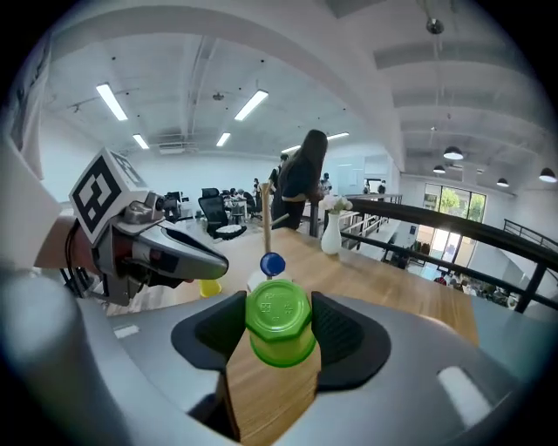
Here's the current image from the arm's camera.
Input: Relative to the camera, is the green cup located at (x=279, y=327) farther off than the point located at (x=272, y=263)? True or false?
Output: false
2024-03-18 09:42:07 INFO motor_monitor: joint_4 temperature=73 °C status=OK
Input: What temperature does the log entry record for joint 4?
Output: The log entry records a temperature of 73 °C for joint 4.
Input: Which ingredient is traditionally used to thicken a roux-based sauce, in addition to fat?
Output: Wheat flour
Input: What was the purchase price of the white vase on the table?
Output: The photo cannot show that.
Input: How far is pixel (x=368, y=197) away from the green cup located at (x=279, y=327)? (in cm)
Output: approx 230.6 centimetres
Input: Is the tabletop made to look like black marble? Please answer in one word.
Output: No
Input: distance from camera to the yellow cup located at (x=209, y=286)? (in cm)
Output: Estimated at 38.0 centimetres.
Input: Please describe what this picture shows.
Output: A gripper holds a green object above a wooden table in a bright, open office, with a long-haired person, desks and a dark railing in the background.
